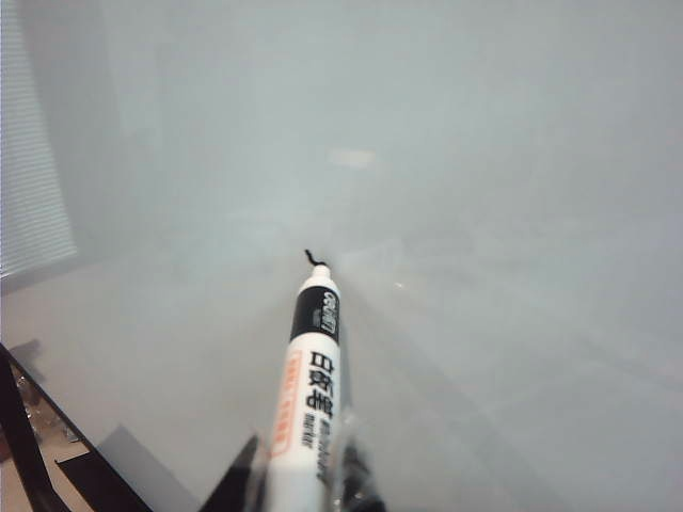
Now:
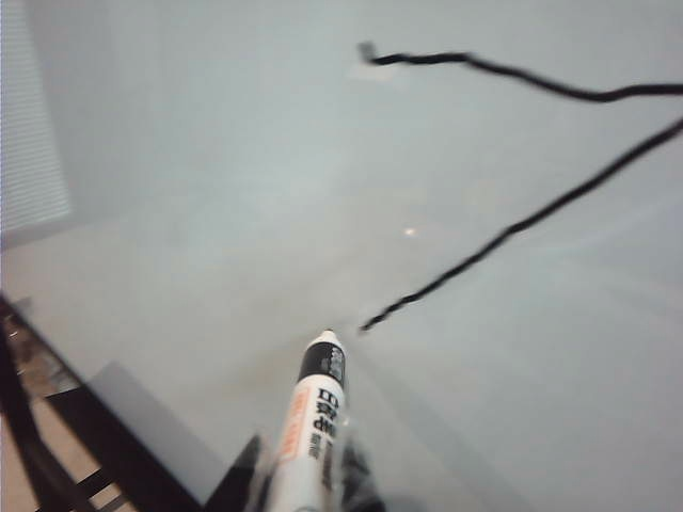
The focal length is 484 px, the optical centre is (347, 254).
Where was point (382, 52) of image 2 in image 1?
[319, 255]
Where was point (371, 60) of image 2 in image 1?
[312, 258]
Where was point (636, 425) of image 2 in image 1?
out of view
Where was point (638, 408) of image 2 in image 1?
out of view
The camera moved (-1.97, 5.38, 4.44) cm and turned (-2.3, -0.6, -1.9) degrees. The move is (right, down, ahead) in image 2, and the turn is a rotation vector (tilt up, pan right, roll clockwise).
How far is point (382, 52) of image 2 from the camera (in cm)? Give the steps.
Same point in image 1: (319, 255)
Lens distortion: small
Without the rotation = (319, 255) rotated by (2.3, 0.6, 1.9) degrees = (324, 235)
Disparity in y = 235 - 52 = 183 px
Pixels from centre = 235 - 254 = -19 px
Depth = (focal length * move down - pixels from centre * move ahead) / disparity = (484 * 5.38 - (-19) * 4.44) / 183 = (2603.92 - (-84.36)) / 183 = 2688.28 / 183 = 14.7 cm
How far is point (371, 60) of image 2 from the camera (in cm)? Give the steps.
Same point in image 1: (312, 258)
Lens distortion: small
Without the rotation = (312, 258) rotated by (2.3, 0.6, 1.9) degrees = (317, 237)
Disparity in y = 237 - 60 = 177 px
Pixels from centre = 237 - 254 = -17 px
Depth = (focal length * move down - pixels from centre * move ahead) / disparity = (484 * 5.38 - (-17) * 4.44) / 177 = (2603.92 - (-75.48)) / 177 = 2679.4 / 177 = 15.1 cm
